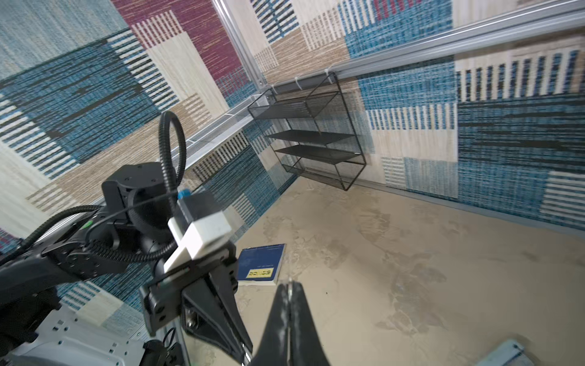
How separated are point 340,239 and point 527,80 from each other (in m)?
0.488

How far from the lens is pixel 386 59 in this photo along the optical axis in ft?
1.388

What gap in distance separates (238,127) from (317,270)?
0.508m

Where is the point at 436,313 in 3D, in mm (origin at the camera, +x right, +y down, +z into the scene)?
(283, 239, 395)

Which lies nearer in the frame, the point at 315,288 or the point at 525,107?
the point at 525,107

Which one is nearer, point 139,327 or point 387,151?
point 387,151

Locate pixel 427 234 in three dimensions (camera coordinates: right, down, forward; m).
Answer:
(0.343, 0.124, 0.511)

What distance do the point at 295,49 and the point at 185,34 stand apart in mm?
370

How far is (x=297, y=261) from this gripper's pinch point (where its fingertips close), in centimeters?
56.4

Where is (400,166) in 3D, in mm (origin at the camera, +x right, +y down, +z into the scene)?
(336, -38, 625)

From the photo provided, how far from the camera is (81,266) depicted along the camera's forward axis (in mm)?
251

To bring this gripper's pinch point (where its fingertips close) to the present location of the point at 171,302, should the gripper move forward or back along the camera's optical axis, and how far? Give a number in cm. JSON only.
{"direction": "forward", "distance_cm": 10.5}

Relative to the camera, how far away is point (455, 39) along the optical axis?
33.6cm

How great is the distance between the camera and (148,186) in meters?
0.230

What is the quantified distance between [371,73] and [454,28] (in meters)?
0.176

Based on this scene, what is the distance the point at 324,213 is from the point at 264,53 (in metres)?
0.566

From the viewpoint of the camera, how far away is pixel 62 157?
553 mm

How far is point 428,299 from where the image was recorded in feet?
1.365

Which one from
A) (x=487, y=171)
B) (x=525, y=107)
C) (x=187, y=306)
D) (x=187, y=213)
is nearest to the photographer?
(x=187, y=213)

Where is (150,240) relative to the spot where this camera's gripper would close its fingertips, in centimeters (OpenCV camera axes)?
(-17.5, 2.1, 16.7)

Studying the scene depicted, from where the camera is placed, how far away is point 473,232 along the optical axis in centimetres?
46.8

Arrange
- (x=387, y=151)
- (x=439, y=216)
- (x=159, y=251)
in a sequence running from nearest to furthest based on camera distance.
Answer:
(x=159, y=251), (x=439, y=216), (x=387, y=151)

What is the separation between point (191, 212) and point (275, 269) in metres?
0.504

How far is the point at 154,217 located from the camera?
23.9 centimetres

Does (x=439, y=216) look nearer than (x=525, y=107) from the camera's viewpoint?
No

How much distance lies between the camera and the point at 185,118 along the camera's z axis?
71.4 centimetres

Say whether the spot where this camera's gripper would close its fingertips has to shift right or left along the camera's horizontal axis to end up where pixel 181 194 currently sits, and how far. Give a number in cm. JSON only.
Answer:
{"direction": "left", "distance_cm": 10.3}
